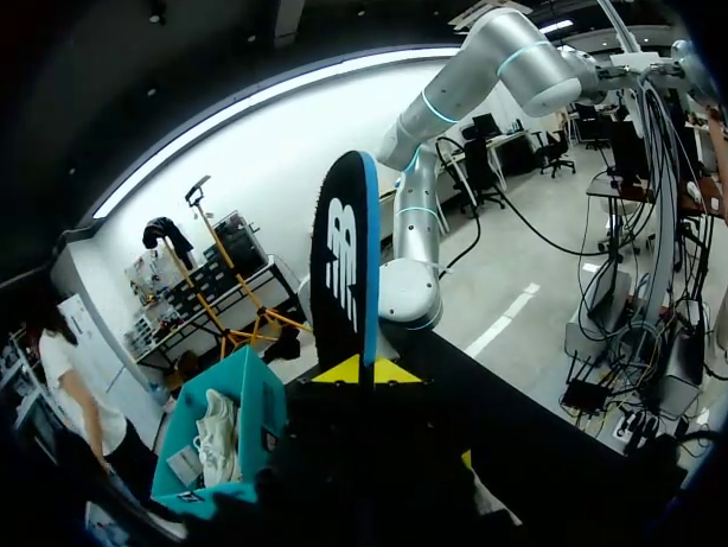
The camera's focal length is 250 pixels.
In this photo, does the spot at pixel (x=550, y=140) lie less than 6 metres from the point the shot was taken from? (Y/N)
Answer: Y.
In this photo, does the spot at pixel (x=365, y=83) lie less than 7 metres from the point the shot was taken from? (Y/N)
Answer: Y.
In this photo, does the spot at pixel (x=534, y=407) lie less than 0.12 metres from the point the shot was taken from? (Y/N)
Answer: N.
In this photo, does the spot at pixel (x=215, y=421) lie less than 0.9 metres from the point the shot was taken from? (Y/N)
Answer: Y.
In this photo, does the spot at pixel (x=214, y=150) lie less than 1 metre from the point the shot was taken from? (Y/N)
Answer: N.
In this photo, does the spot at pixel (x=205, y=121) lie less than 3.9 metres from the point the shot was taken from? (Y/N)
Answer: Y.
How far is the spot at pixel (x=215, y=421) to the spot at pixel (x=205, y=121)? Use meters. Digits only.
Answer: 2.79
